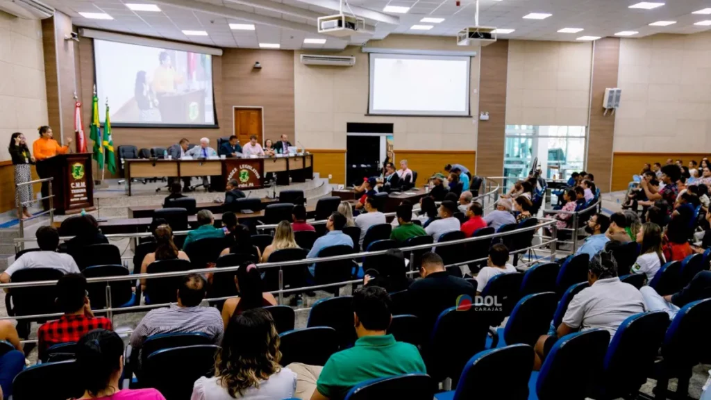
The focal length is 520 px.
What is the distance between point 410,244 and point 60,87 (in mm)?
9639

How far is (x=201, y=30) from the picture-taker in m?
13.0

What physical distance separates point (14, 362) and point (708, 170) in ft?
44.3

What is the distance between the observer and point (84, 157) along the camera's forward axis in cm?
901

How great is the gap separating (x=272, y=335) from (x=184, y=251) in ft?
11.7

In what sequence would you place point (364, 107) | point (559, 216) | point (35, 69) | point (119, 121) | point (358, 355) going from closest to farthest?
point (358, 355)
point (559, 216)
point (35, 69)
point (119, 121)
point (364, 107)

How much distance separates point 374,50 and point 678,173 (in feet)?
29.3

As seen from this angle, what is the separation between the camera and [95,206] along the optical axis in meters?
9.70

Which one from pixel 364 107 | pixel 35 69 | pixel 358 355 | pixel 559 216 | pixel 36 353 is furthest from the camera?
pixel 364 107

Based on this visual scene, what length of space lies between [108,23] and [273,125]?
17.9 feet

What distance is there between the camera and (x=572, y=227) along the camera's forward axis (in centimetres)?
871

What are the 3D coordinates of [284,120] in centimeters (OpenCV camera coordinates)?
(-223, -249, 1633)

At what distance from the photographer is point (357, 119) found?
16.6 metres

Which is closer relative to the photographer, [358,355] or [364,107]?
[358,355]

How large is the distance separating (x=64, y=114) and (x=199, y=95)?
422 cm

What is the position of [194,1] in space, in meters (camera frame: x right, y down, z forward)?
(-3.20, -3.92, 10.33)

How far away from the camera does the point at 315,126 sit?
16484 mm

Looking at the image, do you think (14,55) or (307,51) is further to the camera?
(307,51)

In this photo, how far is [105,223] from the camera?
23.2ft

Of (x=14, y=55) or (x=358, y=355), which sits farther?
(x=14, y=55)

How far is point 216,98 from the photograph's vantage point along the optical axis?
15656 millimetres

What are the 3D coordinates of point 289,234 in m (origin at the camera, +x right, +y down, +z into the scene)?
(-0.66, 0.34, 5.19)

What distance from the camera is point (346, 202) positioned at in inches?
270
